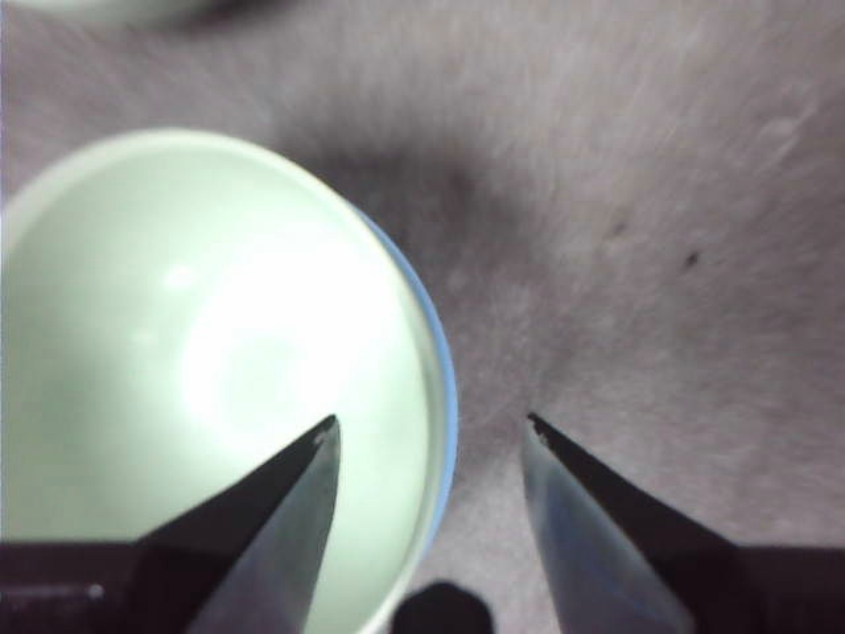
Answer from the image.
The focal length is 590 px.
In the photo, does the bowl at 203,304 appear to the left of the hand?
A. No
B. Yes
B
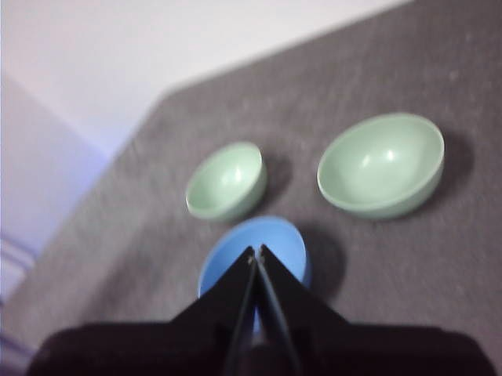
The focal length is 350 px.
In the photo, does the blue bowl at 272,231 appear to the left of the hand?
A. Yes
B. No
B
